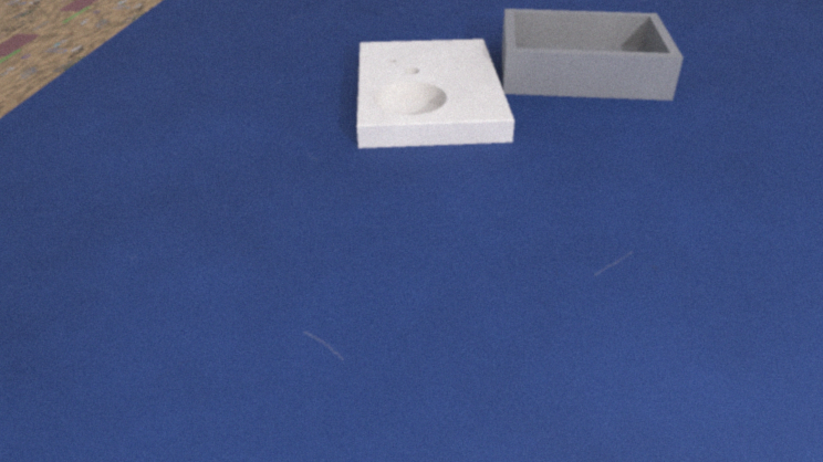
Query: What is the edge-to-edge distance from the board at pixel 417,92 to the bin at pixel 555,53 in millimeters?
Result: 4
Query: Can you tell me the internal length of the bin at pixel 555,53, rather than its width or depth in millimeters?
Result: 80
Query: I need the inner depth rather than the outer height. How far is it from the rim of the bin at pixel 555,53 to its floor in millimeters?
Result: 19
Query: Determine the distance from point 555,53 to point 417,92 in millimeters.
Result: 75
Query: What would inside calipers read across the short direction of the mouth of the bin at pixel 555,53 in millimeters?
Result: 55
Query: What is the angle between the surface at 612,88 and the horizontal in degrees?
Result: 90
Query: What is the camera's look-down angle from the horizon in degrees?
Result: 39
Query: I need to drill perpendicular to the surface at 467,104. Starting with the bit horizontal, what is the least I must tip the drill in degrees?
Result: 90
